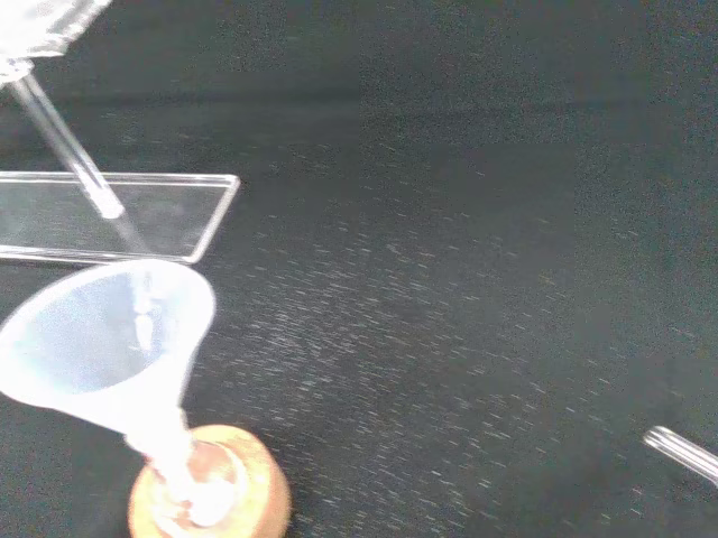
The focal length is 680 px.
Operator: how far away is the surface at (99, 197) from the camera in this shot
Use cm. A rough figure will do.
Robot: It's 55 centimeters away.
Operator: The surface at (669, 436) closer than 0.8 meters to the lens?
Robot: yes
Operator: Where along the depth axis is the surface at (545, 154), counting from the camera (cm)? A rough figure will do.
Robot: Approximately 50 centimeters.
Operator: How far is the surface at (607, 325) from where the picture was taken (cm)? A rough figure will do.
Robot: That's 40 centimeters.
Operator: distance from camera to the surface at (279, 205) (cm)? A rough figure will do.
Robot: The surface at (279, 205) sits about 53 centimeters away.
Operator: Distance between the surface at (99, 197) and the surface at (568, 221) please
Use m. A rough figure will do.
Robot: It's about 0.36 meters.
